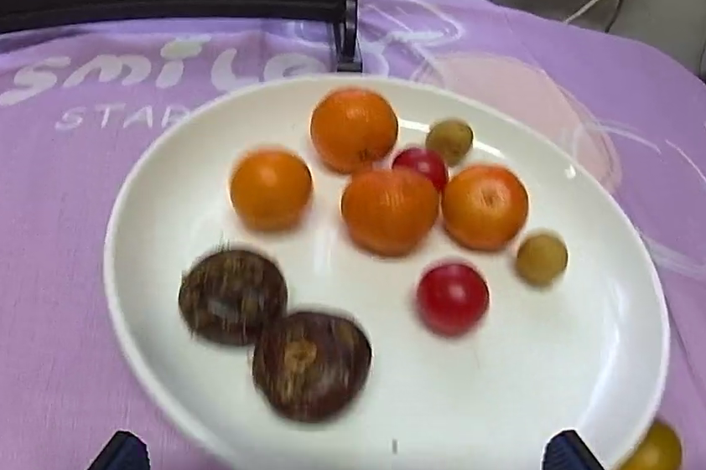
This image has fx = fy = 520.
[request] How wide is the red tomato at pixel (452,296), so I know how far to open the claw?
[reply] 3.0 centimetres.
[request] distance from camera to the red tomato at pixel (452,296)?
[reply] 20.4 centimetres.
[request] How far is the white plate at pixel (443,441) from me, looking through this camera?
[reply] 18.9 centimetres.
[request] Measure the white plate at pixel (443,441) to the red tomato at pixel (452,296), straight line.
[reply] 5.7 centimetres.
